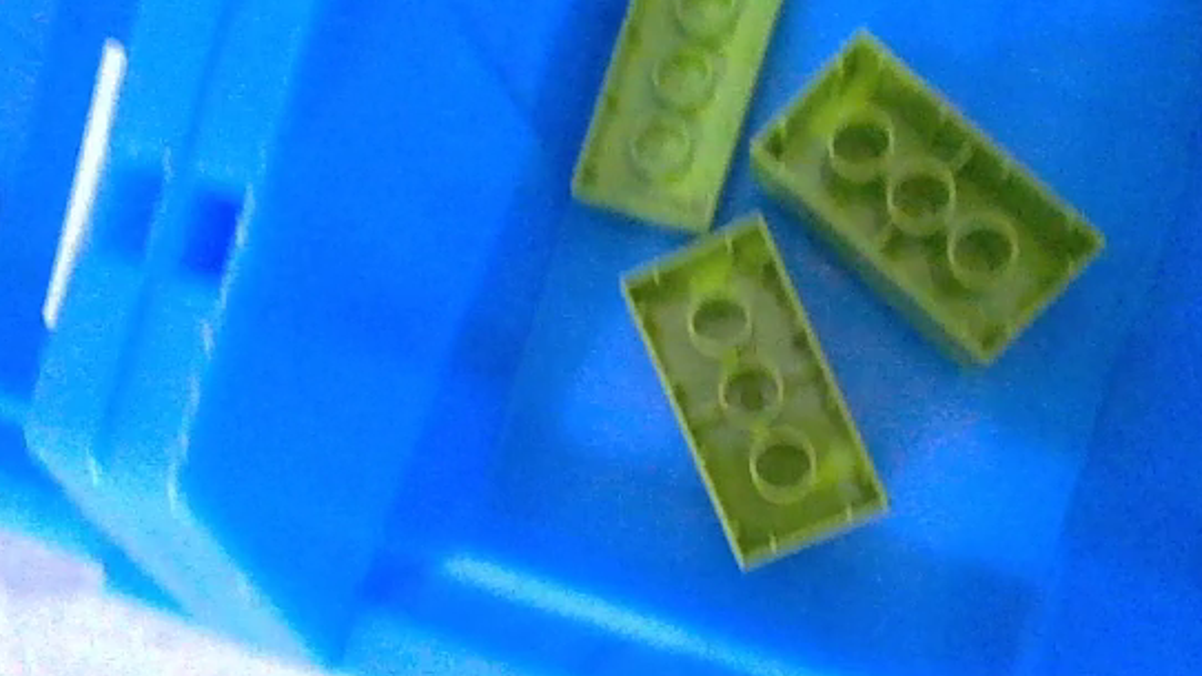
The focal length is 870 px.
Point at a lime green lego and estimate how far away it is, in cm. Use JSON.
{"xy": [965, 242], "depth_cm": 17.4}
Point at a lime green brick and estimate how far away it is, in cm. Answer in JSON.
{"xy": [768, 426], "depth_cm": 17.9}
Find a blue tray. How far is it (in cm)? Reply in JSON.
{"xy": [344, 411], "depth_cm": 13.5}
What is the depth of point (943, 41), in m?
0.19
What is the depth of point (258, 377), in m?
0.11
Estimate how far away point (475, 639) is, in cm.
16.1
